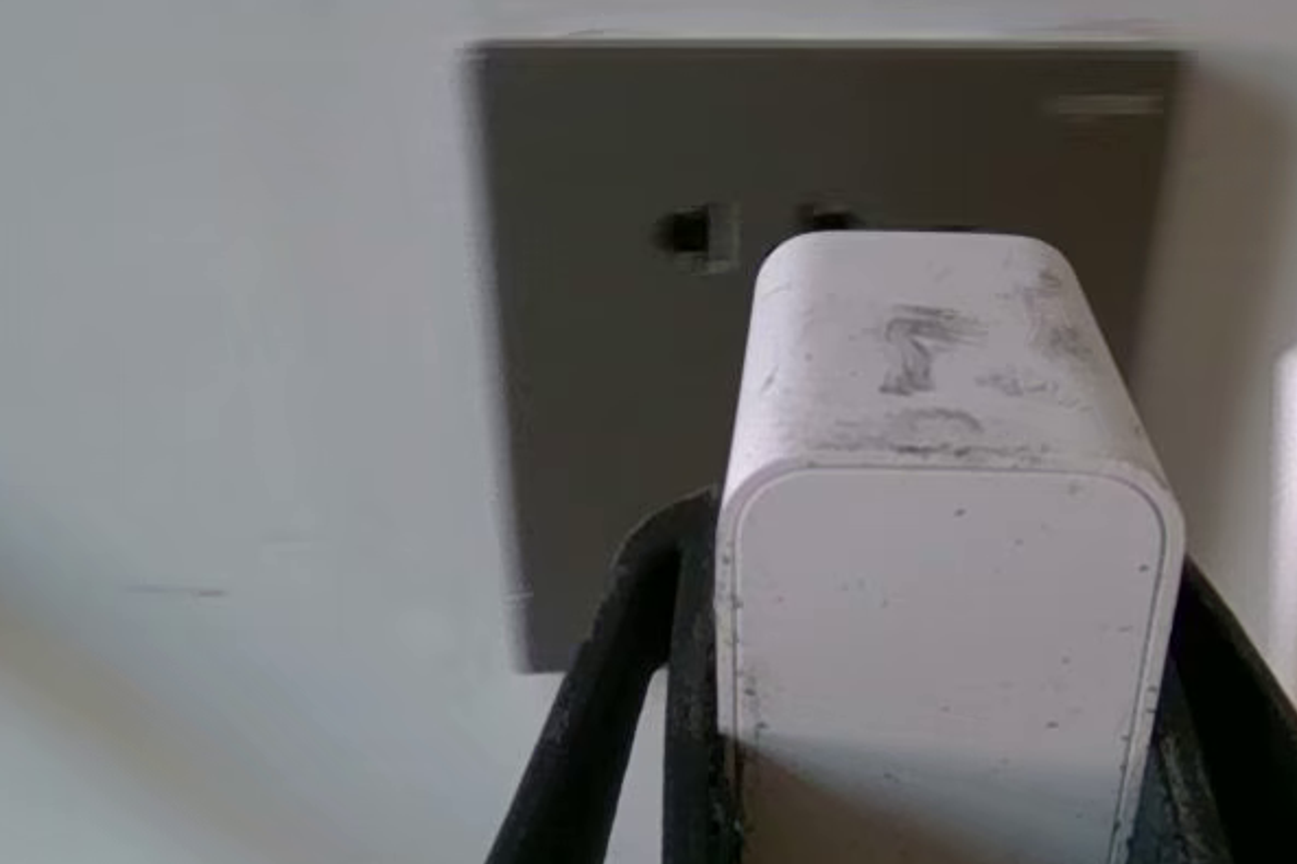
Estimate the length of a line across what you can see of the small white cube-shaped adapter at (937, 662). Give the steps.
Actual span ≈ 2.9 cm
Edge pixels: (718, 657), (1159, 669)
Span in the image = √((1159 - 718)² + (669 - 657)²) = 441 px
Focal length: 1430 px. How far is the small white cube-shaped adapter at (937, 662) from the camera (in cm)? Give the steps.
Depth = focal length · actual span / span in the image = 1430 · 2.9 / 441 = 9.4 cm
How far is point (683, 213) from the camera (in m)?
0.176
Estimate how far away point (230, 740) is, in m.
0.223
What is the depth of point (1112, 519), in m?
0.090
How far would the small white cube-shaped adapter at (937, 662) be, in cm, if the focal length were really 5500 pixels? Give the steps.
Depth = focal length · actual span / span in the image = 5500 · 2.9 / 441 = 36.2 cm
